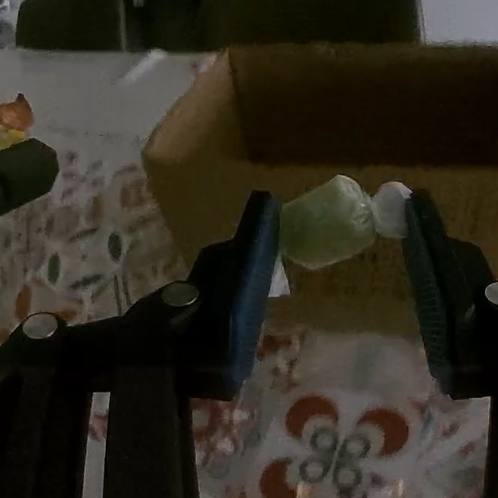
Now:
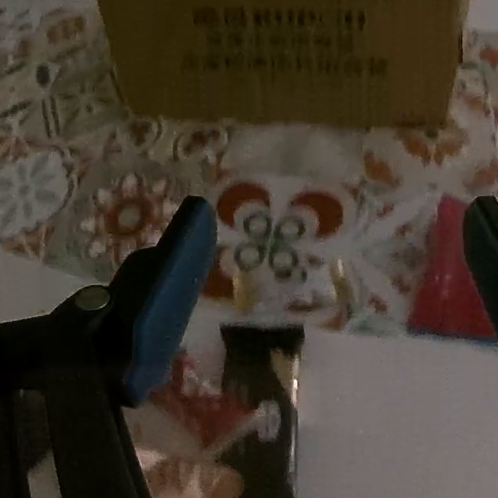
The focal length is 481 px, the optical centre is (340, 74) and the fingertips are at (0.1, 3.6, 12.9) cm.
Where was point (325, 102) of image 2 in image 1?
[397, 317]
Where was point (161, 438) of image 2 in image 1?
out of view
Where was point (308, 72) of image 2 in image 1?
[381, 297]
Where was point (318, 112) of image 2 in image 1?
[390, 325]
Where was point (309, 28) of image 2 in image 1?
[382, 265]
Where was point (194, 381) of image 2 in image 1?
out of view
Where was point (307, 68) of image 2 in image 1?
[380, 294]
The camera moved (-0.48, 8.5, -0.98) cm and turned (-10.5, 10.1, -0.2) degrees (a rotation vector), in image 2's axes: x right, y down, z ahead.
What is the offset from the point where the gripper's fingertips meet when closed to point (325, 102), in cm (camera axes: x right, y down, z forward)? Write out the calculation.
In image 1: (397, 317)
Lens distortion: too large to triangulate
Estimated depth ≈ 31.1 cm
Right of the camera = (x − centre x) × depth / focal length = (325 − 340) × 31.1 / 481 = -1.0 cm
Down from the camera = (y − centre y) × depth / focal length = (102 − 74) × 31.1 / 481 = 1.8 cm
From the fingertips = (right, down, depth) − fingertips = (-1.0, 1.8, 31.1) − (0.1, 3.6, 12.9) = (-1.1, -1.8, 18.2) cm
Between the fingers? no
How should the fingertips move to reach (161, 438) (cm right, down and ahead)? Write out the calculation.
In image 1: out of view, so can't triangulate
Estimated depth ≈ 14.7 cm
Right of the camera ≈ -7.5 cm
Down from the camera ≈ 15.2 cm
From the fingertips = (right, down, depth) − fingertips = (-7.5, 15.2, 14.7) − (0.1, 3.6, 12.9) = (-7.6, 11.6, 1.8) cm
Between the fingers? no
